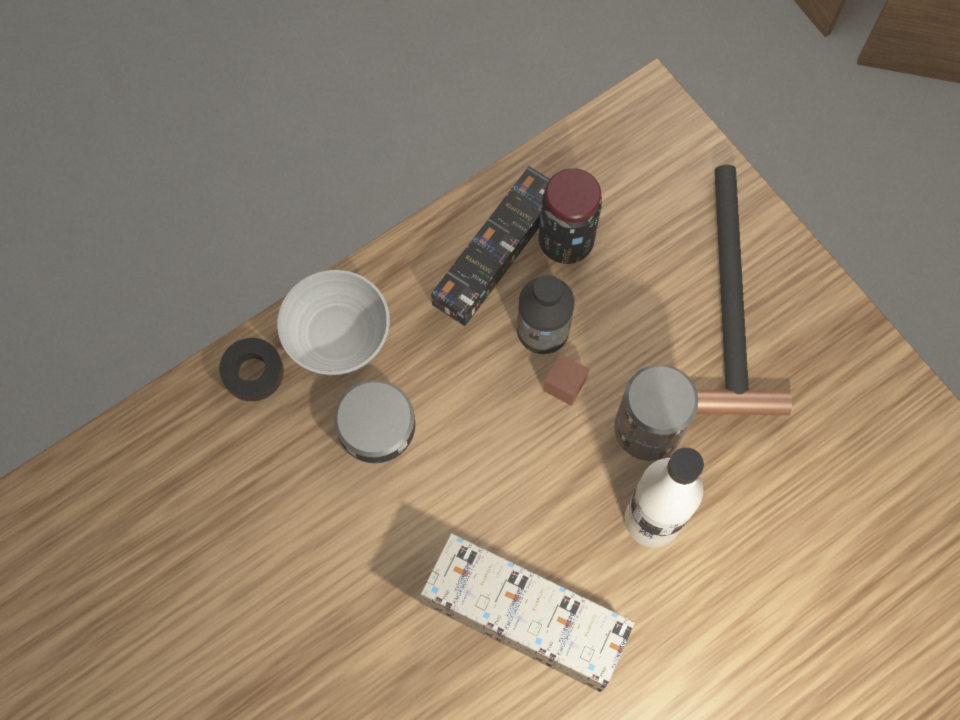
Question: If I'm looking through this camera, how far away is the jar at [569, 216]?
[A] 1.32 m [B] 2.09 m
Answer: A

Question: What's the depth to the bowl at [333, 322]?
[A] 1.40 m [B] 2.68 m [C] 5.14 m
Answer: A

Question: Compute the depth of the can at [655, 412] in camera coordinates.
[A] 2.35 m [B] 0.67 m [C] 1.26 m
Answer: C

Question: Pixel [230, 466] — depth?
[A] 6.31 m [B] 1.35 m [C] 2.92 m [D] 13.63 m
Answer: B

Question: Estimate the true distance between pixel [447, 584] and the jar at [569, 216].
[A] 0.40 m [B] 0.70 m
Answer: A

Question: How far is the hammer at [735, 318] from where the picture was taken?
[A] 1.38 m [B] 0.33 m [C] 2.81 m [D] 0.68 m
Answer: A

